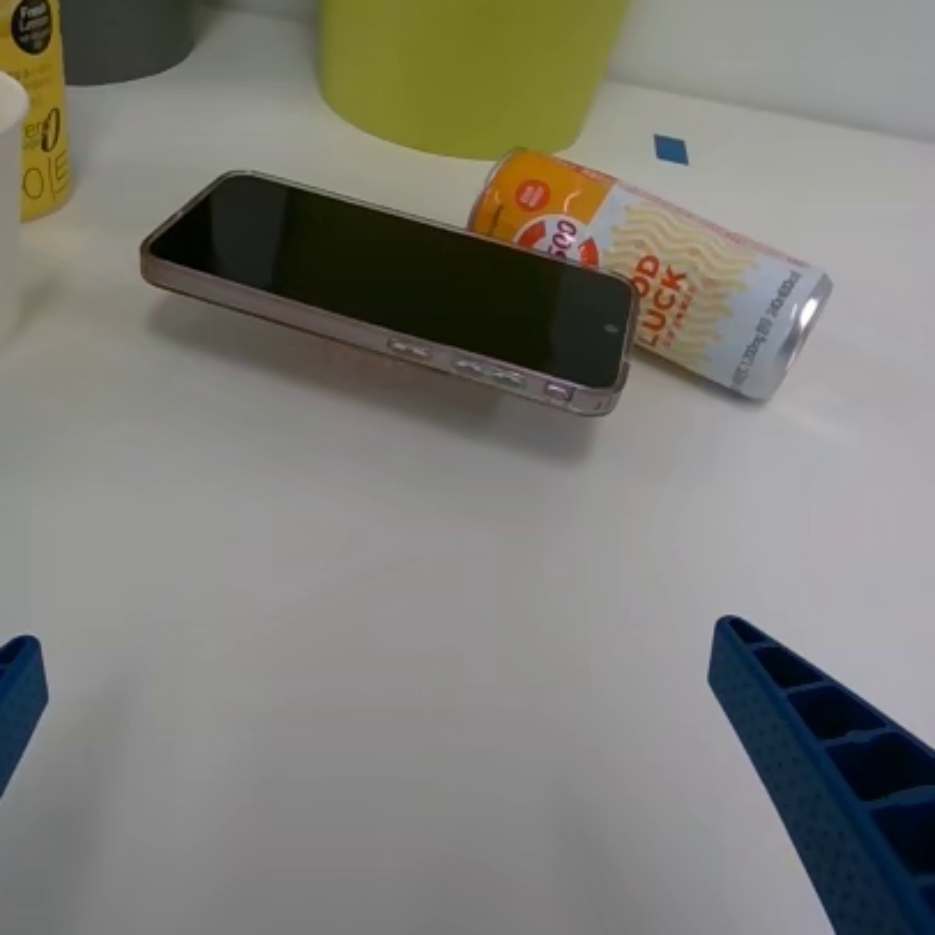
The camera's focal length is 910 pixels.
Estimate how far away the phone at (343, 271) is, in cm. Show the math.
Real size ≈ 16.0 cm
Edges: (168, 220), (626, 353)
Size in pixels = √((626 - 168)² + (353 - 220)²) = 477 px
Depth = focal length × real size / size in pixels = 910 × 16.0 / 477 = 30.5 cm
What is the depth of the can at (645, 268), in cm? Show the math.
Real size ≈ 13.2 cm
Edges: (483, 193), (804, 343)
Size in pixels = √((804 - 483)² + (343 - 193)²) = 354 px
Depth = focal length × real size / size in pixels = 910 × 13.2 / 354 = 33.9 cm
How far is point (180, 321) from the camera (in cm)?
33.3
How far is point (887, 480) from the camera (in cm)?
31.9
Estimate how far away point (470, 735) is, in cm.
21.9
